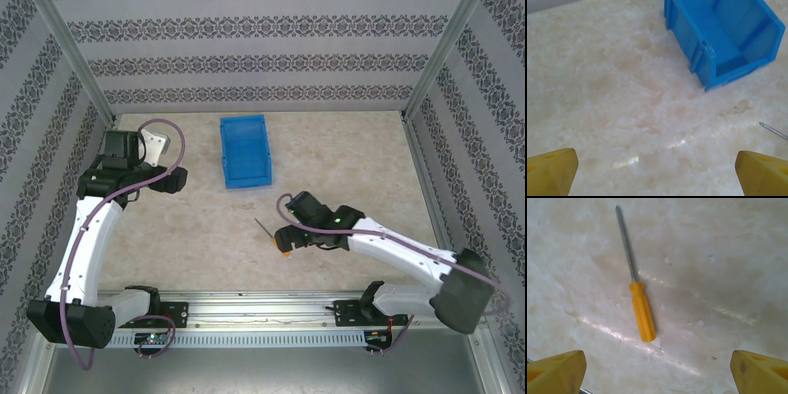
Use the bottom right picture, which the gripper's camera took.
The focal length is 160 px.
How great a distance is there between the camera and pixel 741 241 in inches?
6.88

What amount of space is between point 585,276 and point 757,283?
0.204m

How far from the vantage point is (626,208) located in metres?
0.192

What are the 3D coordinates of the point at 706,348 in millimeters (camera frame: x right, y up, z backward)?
(56, -58, -185)

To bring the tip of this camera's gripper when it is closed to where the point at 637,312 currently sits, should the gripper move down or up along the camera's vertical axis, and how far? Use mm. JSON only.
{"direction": "up", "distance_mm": 19}

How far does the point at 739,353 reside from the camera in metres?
0.086

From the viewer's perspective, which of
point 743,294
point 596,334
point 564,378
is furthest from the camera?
point 596,334

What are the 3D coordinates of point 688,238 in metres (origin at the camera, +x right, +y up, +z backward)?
(0.036, 0.067, -0.183)

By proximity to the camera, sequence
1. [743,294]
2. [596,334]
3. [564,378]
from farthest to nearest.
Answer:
[596,334] → [743,294] → [564,378]

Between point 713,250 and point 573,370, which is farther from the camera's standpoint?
point 713,250

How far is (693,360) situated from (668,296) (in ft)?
0.267

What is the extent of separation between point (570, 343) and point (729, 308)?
0.671 ft

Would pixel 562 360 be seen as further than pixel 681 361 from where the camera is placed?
No

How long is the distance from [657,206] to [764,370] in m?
0.187

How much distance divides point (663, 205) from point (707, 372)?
202 mm

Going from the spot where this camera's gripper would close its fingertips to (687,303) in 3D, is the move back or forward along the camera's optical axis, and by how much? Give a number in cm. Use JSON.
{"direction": "forward", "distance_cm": 9.3}

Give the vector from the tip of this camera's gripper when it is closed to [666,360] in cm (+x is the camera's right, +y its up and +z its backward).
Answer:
(1.0, -4.0, -10.0)

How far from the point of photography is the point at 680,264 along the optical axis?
0.609 ft

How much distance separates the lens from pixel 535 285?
214 mm

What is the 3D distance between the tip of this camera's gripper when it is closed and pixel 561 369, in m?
0.049

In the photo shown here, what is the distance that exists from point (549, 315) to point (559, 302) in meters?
0.023

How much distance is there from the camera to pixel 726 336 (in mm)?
182

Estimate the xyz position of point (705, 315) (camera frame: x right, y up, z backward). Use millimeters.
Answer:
(55, -20, -184)

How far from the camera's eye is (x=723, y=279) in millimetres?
179

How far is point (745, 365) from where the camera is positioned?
0.264 feet

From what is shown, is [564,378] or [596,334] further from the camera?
[596,334]

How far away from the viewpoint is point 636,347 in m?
0.197
